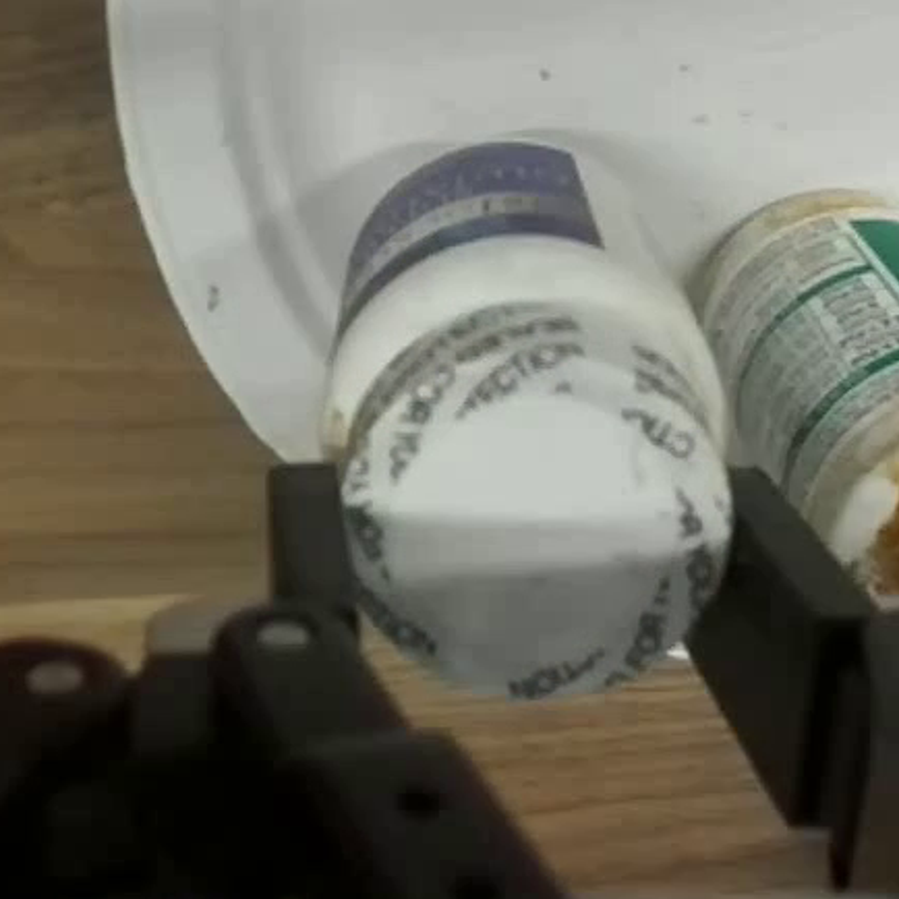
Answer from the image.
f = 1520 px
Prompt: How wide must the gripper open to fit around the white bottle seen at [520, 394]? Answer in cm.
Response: 4.2

